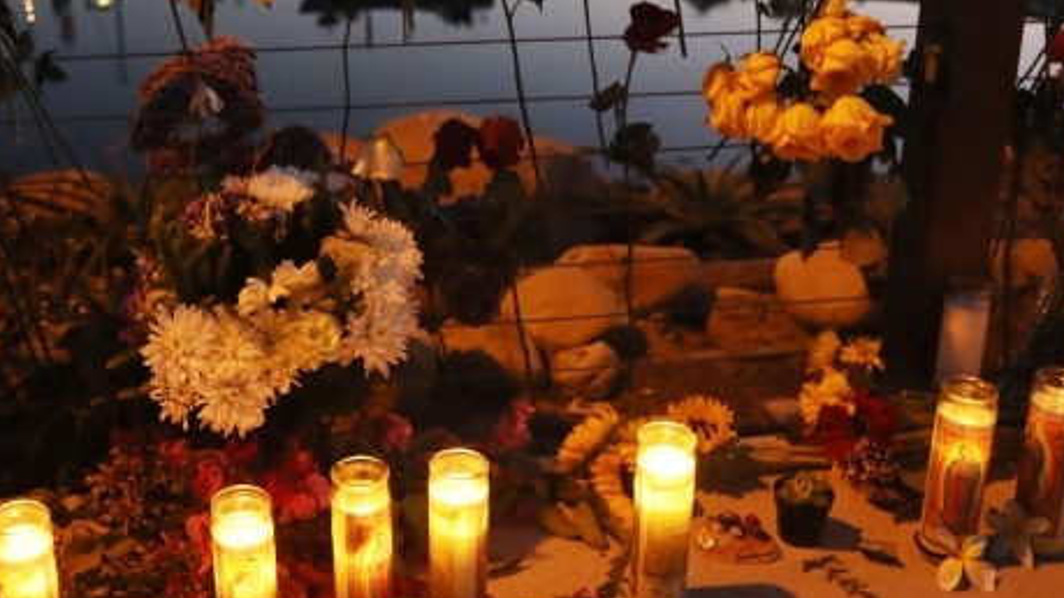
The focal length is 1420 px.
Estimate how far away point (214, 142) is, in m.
1.520
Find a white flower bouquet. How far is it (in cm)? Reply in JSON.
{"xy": [270, 295], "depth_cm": 136.1}
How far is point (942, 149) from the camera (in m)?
1.763
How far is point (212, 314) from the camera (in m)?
1.365
